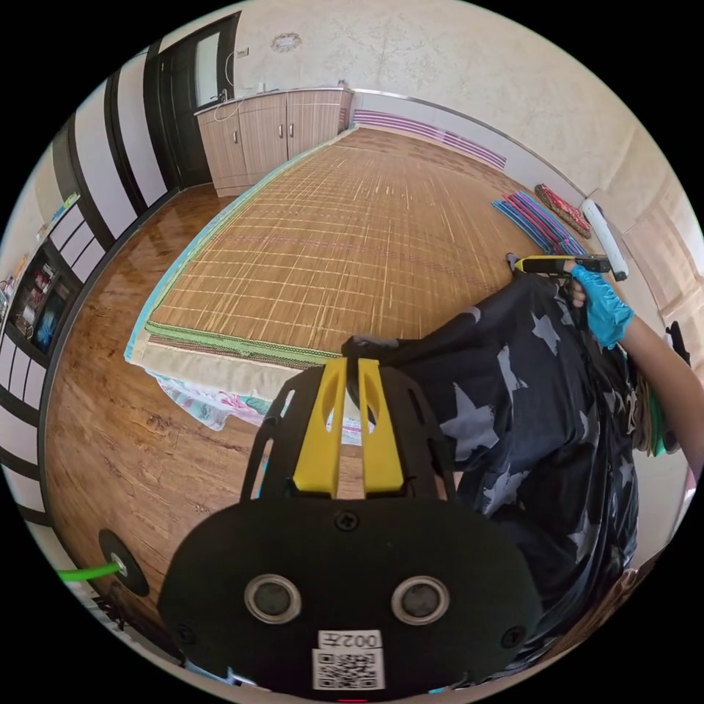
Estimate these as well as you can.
### Quick one: depth of the spot at 400,323? Report lengths in cm.
Looks like 34.3 centimeters.

### Report the depth difference of the spot at 231,250 with respect to the spot at 521,383. Report lengths in cm.
The spot at 231,250 sits 9.7 centimeters further back.

### How far is the spot at 431,512 from me, looking through this camera? Report lengths in cm.
About 4.7 centimeters from the camera.

### What is the depth value of the spot at 412,305? Report lengths in cm.
Its depth is about 36.2 centimeters.

### What depth would a depth sensor at the camera report for the spot at 207,215? Report lengths in cm.
The camera is 177.3 centimeters from the spot at 207,215.

### How far into the scene is the spot at 236,303, counting from the camera? Report lengths in cm.
It's 32.8 centimeters away.

### Estimate the real-world distance between the spot at 412,305 and the spot at 521,383. Report lengths in cm.
roughly 24.4 centimeters

### Find the distance between the spot at 236,303 and the spot at 400,323. Report lengths in cm.
About 29.4 centimeters.

